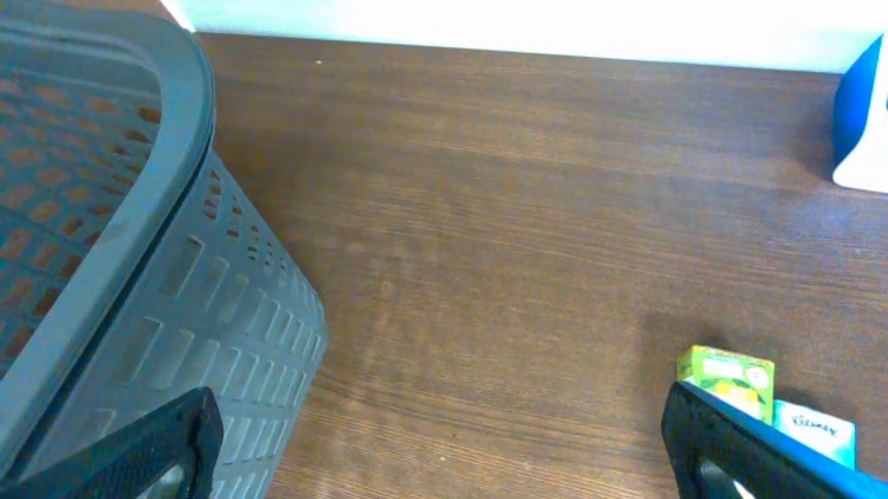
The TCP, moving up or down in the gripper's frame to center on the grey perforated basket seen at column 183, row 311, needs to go 36 mm down.
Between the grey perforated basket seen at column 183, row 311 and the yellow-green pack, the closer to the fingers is the grey perforated basket.
